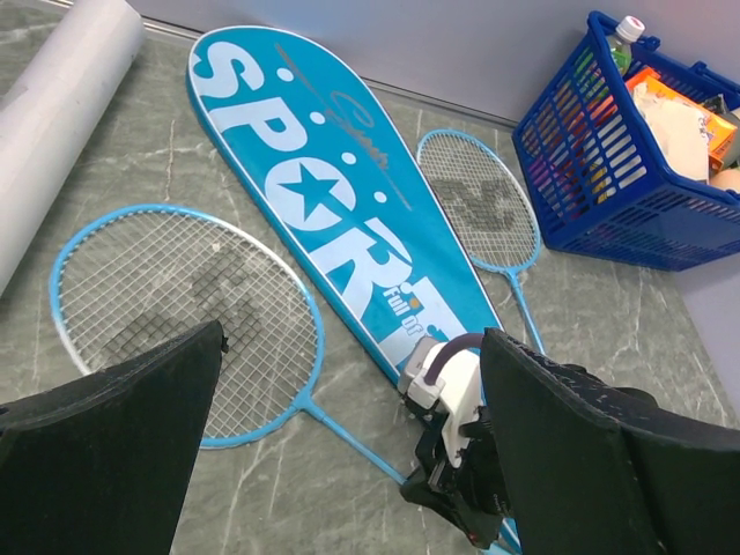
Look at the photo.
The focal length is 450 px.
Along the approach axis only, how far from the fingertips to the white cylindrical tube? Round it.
Roughly 0.26 m ahead of the tips.

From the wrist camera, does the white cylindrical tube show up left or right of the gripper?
Left, as far as I can tell.

